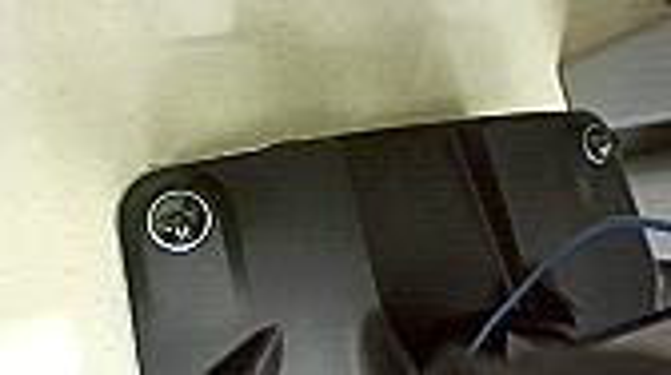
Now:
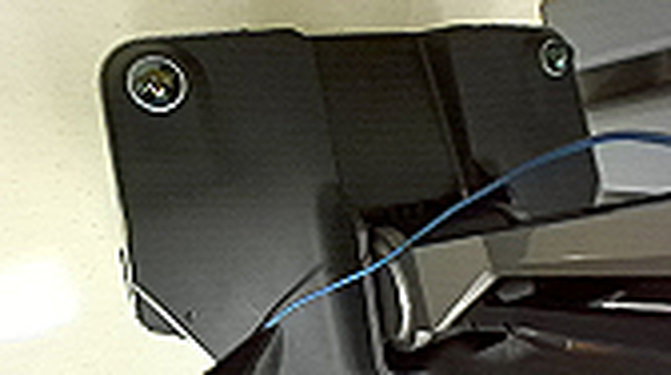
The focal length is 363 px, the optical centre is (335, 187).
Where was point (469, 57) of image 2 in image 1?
[509, 154]
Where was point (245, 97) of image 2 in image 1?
[275, 223]
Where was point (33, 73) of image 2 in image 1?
[45, 177]
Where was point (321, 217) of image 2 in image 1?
[364, 357]
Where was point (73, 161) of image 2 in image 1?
[83, 267]
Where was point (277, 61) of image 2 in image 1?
[309, 179]
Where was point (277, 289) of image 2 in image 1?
out of view
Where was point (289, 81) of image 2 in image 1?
[322, 200]
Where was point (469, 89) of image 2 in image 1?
[512, 189]
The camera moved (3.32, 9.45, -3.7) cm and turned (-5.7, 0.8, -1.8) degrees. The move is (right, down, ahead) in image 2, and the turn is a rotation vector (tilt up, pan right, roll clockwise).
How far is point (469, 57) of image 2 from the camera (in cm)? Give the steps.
Same point in image 1: (509, 154)
Lens distortion: small
Without the rotation = (509, 154) rotated by (5.7, -0.8, 1.8) degrees = (507, 123)
Disparity in y = 123 - 57 = 66 px
Pixels from centre = 123 - 187 = -64 px
Depth = (focal length × move down - pixels from centre × move ahead) / disparity = (363 × 9.45 - (-64) × (-3.7)) / 66 = (3430.35 - 236.8) / 66 = 3193.55 / 66 = 48.4 cm
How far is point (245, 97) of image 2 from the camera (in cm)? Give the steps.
Same point in image 1: (275, 223)
Lens distortion: small
Without the rotation = (275, 223) rotated by (5.7, -0.8, 1.8) degrees = (270, 185)
Disparity in y = 185 - 97 = 88 px
Pixels from centre = 185 - 187 = -2 px
Depth = (focal length × move down - pixels from centre × move ahead) / disparity = (363 × 9.45 - (-2) × (-3.7)) / 88 = (3430.35 - 7.4) / 88 = 3422.95 / 88 = 38.9 cm
